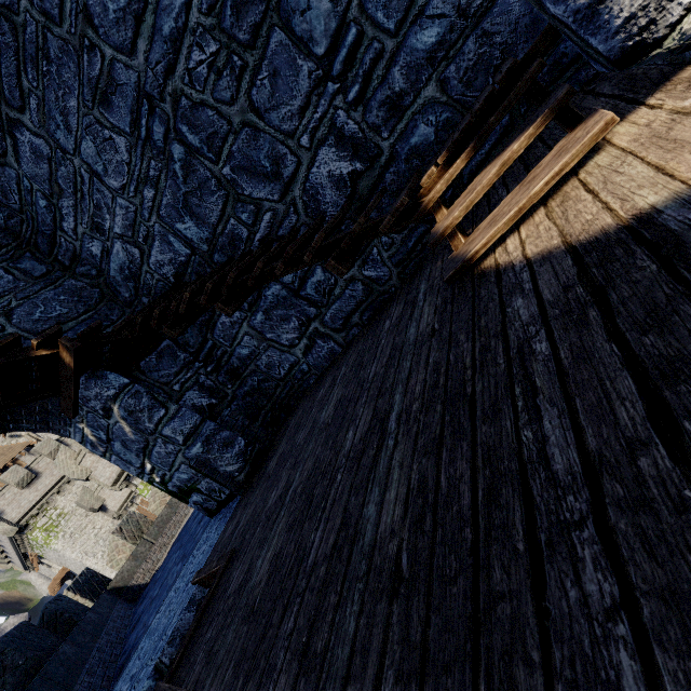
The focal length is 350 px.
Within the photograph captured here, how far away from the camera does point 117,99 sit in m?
3.89

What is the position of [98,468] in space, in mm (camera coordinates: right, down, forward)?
(-14248, 7077, 19953)

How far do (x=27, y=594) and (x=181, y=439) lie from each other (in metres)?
109

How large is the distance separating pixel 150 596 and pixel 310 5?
1177 centimetres

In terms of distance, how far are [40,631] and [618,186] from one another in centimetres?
1086

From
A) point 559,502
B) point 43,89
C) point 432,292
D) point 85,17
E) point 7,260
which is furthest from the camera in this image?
point 7,260

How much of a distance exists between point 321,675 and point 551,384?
132 cm

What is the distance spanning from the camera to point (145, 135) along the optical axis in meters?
4.05

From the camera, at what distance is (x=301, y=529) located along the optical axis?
2.28m

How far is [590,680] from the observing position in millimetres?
624

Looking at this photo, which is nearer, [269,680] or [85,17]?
[269,680]

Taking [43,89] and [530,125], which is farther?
[43,89]

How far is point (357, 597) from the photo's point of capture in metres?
1.34

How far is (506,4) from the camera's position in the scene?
2.59 meters

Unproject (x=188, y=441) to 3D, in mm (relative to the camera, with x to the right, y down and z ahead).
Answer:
(-2288, 1391, 5031)

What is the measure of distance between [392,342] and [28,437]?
55708 mm

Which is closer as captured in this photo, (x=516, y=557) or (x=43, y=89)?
(x=516, y=557)

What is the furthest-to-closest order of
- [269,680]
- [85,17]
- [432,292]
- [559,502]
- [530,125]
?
[85,17]
[432,292]
[530,125]
[269,680]
[559,502]

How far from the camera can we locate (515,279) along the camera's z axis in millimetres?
1782

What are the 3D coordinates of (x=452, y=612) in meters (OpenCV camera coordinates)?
(0.29, 0.73, 0.94)

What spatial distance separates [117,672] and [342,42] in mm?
9628

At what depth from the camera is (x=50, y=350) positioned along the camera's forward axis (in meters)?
4.06

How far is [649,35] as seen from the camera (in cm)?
150
